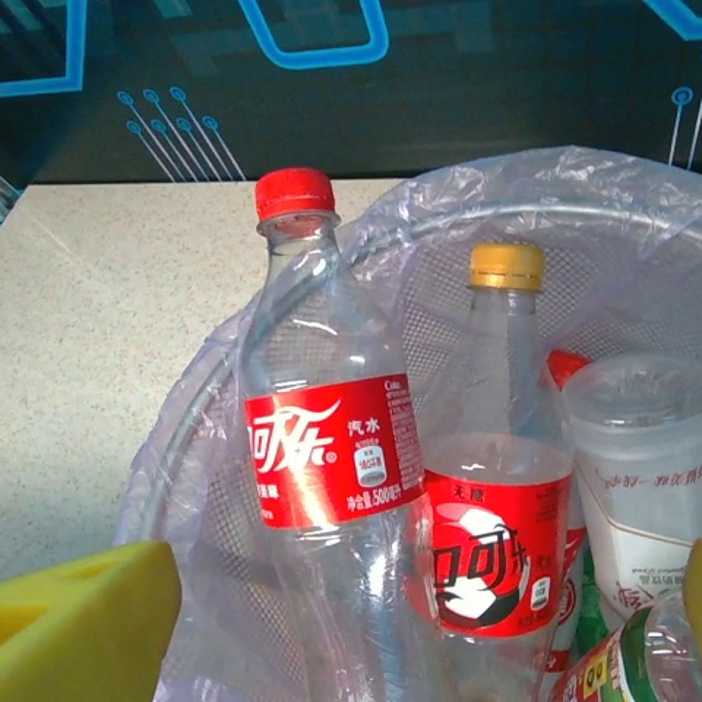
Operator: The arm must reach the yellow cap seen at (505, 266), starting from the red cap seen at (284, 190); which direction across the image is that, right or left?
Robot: Right.
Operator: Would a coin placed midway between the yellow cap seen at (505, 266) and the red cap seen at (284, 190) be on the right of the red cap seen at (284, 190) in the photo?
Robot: Yes.
